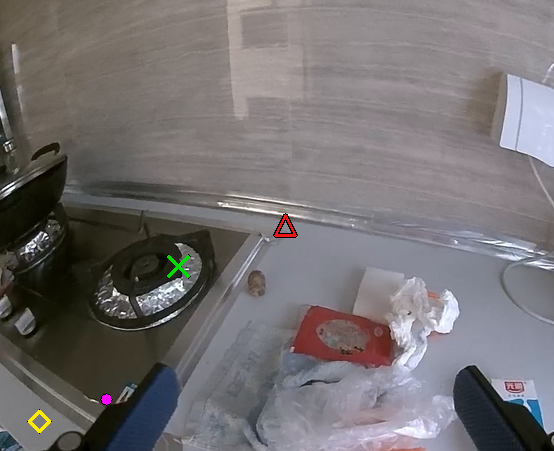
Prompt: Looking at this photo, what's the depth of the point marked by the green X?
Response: 506 millimetres.

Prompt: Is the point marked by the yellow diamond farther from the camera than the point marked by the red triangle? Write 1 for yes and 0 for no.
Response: 0

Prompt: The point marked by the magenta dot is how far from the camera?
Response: 347 millimetres.

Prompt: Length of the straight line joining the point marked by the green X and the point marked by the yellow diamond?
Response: 316 millimetres.

